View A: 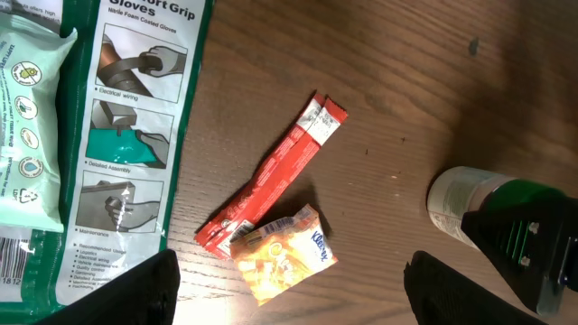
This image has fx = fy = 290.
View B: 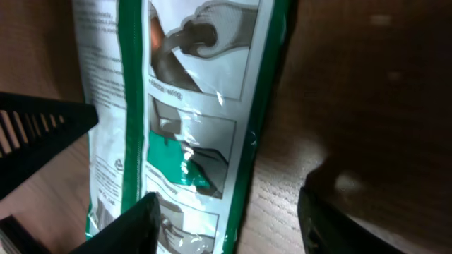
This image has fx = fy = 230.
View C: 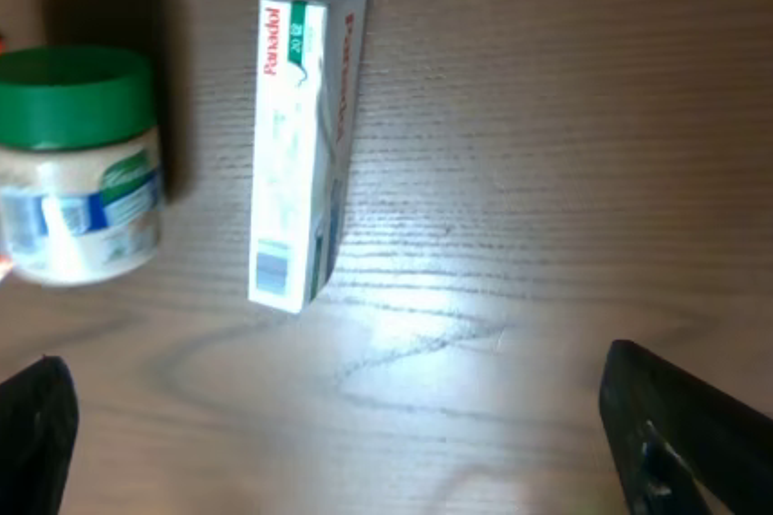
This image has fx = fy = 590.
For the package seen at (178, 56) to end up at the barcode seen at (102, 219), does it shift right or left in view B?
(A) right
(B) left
(B)
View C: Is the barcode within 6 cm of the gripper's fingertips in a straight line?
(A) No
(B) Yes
(A)
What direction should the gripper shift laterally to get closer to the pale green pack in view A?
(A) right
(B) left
(B)
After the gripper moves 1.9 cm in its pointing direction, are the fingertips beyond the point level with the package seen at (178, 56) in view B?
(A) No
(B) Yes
(A)
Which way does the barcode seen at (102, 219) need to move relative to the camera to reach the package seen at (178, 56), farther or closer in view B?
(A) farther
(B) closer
(B)
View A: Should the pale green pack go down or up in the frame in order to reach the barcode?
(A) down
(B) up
(A)
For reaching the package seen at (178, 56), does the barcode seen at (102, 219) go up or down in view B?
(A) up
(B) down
(A)
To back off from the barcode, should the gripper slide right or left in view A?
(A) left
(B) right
(B)
